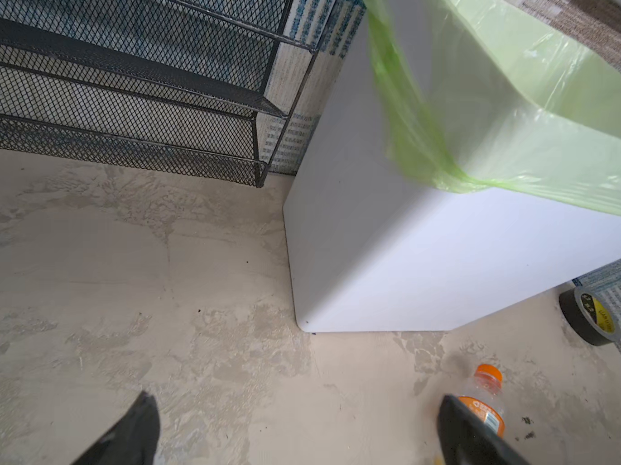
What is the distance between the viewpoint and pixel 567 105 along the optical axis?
0.371 m

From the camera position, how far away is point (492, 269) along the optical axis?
285mm

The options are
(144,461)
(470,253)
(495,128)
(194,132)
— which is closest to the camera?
(144,461)

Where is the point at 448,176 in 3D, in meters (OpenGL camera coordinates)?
(0.079, 0.031, -0.179)

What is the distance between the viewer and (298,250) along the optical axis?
402 millimetres

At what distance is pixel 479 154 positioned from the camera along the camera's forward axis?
164mm

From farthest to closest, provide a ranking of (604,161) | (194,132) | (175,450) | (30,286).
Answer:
(194,132), (30,286), (175,450), (604,161)

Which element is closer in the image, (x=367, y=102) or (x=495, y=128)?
(x=495, y=128)

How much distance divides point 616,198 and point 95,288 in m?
0.453

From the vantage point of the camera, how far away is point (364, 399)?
1.214 ft

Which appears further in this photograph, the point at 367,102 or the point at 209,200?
the point at 209,200

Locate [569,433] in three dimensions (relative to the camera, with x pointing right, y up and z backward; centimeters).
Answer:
(38.5, -28.0, -46.9)

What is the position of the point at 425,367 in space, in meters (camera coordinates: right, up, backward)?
(0.158, -0.176, -0.428)

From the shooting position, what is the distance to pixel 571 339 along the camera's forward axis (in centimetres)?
59.7

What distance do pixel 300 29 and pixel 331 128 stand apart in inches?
5.70

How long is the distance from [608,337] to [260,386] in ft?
2.191

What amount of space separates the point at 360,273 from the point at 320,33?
0.980 ft

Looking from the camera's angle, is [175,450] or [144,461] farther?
[175,450]

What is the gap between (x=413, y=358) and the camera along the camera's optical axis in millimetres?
429

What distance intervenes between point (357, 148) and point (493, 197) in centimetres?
12.2

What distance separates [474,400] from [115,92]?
22.13 inches

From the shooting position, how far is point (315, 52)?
0.370 m

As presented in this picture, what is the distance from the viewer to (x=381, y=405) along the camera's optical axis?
0.374 metres
